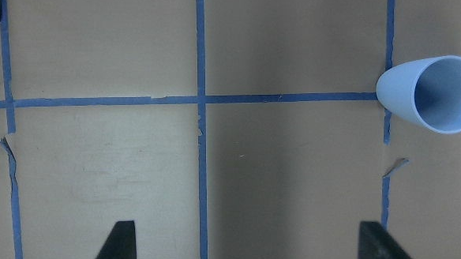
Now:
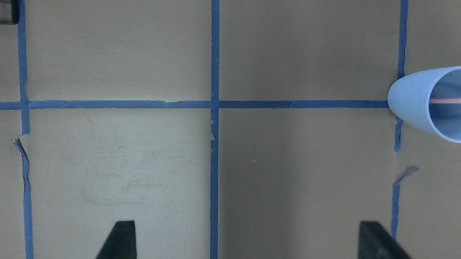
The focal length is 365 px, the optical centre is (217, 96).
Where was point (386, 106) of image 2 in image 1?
[375, 98]
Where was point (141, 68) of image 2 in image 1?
[126, 64]
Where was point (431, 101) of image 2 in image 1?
[417, 92]
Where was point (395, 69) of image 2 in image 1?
[382, 60]
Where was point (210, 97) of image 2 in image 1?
[197, 92]
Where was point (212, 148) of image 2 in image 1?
[200, 143]
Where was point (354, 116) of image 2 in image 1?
[343, 109]
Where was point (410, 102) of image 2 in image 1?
[396, 93]
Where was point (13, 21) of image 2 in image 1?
out of view
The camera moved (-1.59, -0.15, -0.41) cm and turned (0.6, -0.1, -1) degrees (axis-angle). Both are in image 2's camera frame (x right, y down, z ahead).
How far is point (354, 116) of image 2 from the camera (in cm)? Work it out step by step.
Same point in image 1: (343, 109)
Lens distortion: small
Corrected for the turn = (343, 109) rotated by (-0.6, 0.1, 1) degrees = (343, 115)
Disparity in x = 343 - 354 = -11 px
Pixels from centre = 343 - 217 = 126 px
Depth = (focal length * move right - pixels from centre * move ahead) / disparity = (365 * (-1.59) - 126 * (-0.41)) / (-11) = (-580.35 - (-51.66)) / (-11) = -528.69 / (-11) = 48.1 cm
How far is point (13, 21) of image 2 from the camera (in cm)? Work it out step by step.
Same point in image 1: out of view, so can't triangulate
Estimated depth ≈ 44.8 cm
